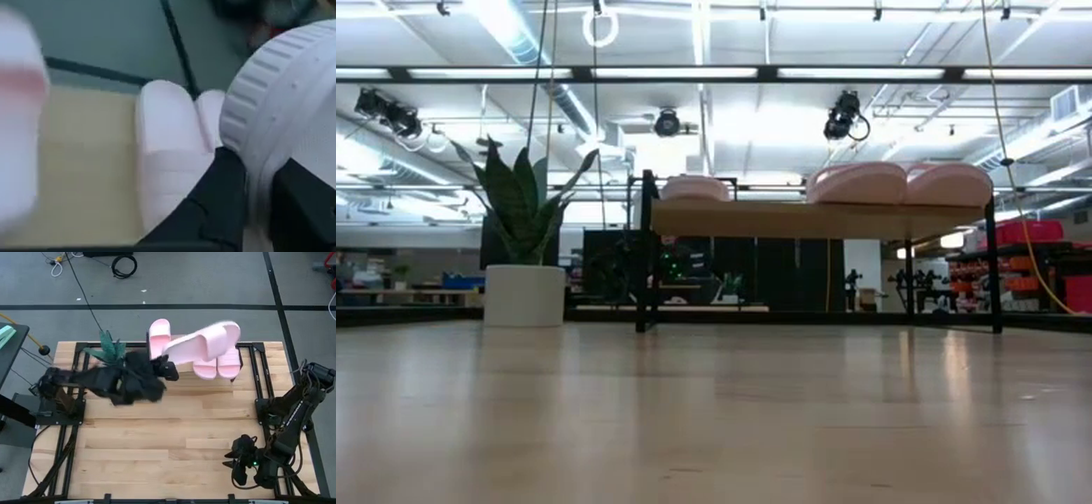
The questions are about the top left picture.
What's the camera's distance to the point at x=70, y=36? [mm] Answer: Its depth is about 2166 millimetres.
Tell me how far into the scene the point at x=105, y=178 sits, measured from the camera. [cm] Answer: It's about 42.0 centimetres away.
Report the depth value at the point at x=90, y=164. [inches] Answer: I'd say 16.6 inches.
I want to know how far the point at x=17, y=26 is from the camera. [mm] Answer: Approximately 412 millimetres.
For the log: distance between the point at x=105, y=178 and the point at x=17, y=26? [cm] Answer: Straight line: 18.0 centimetres.
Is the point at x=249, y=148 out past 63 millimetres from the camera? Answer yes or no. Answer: yes
